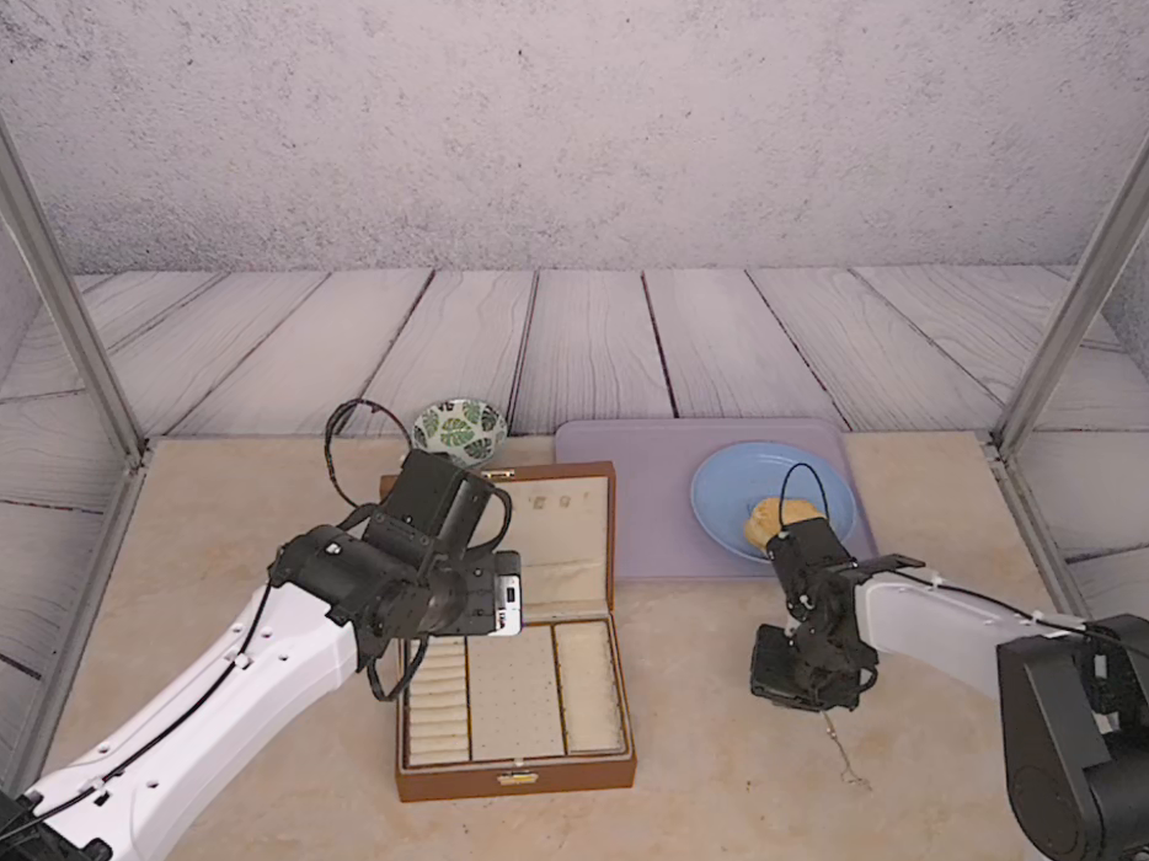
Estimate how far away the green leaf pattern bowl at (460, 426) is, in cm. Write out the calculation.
Opposite edges: (419, 409), (502, 442)
Actual span ≈ 11.7 cm
Span in pixels = √((502 - 419)² + (442 - 409)²) = 89 px
Focal length ≈ 930 px
Distance from the camera = focal length · actual span / span in pixels = 930 · 11.7 / 89 = 122.3 cm
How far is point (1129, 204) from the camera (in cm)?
99.1
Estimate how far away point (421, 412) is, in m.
1.21
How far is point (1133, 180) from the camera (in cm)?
97.6
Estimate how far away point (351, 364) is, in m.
1.18
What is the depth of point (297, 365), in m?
1.18
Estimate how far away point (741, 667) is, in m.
1.01
